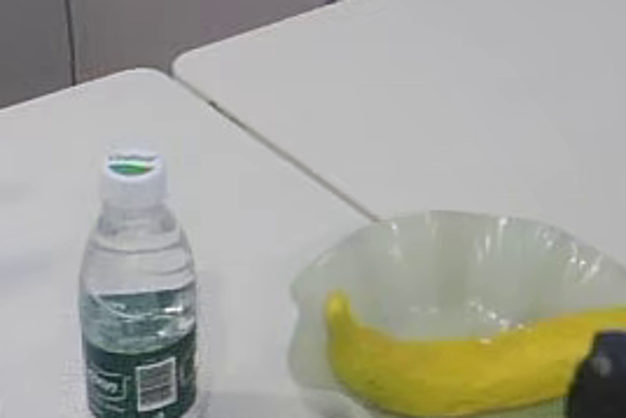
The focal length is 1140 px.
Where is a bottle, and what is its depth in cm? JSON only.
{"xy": [136, 288], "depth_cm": 56.4}
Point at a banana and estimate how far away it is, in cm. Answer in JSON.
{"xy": [526, 365], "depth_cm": 63.9}
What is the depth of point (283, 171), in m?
0.875
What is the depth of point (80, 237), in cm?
80.6
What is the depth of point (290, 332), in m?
0.719
